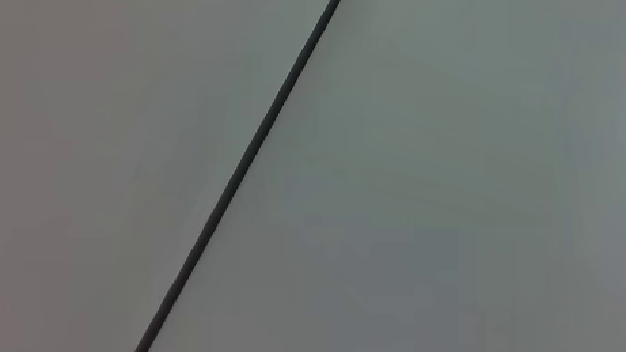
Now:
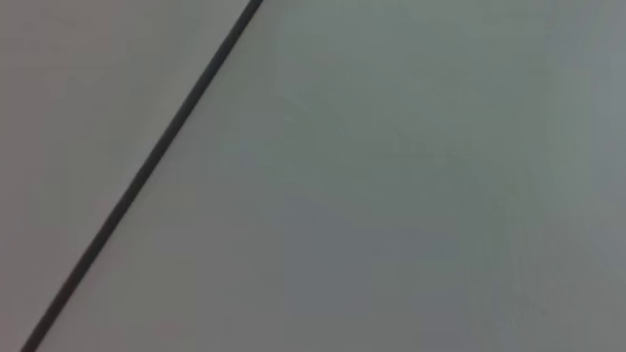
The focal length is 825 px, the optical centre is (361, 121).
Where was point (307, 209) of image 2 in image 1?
[352, 278]
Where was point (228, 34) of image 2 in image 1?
[267, 110]
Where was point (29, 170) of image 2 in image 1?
[87, 257]
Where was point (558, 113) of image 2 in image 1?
[591, 169]
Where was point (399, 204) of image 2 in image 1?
[442, 268]
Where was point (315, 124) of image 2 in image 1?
[355, 193]
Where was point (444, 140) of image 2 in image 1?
[481, 202]
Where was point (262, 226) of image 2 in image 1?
[310, 297]
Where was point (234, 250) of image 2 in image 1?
[284, 322]
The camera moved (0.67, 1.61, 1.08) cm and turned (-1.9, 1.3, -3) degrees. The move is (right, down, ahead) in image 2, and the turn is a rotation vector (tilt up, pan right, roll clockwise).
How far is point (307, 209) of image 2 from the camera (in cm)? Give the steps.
In image 1: (352, 278)
Lens distortion: small
Without the rotation = (352, 278) rotated by (1.9, -1.3, 3) degrees = (326, 249)
Disparity in y = 249 - 209 = 40 px
Pixels from centre = 249 - 121 = 128 px
Depth = (focal length · move down - pixels from centre · move ahead) / disparity = (825 · 1.61 - 128 · 1.08) / 40 = (1328.25 - 138.24) / 40 = 1190.01 / 40 = 29.8 cm
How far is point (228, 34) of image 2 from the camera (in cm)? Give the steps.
In image 1: (267, 110)
Lens distortion: small
Without the rotation = (267, 110) rotated by (1.9, -1.3, 3) degrees = (249, 77)
Disparity in y = 77 - 34 = 43 px
Pixels from centre = 77 - 121 = -44 px
Depth = (focal length · move down - pixels from centre · move ahead) / disparity = (825 · 1.61 - (-44) · 1.08) / 43 = (1328.25 - (-47.52)) / 43 = 1375.77 / 43 = 32.0 cm
